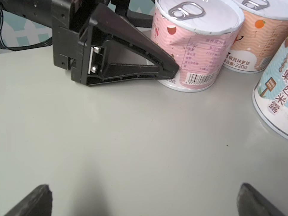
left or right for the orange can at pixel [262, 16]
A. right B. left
A.
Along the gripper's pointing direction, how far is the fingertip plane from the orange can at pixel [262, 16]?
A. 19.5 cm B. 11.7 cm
B.
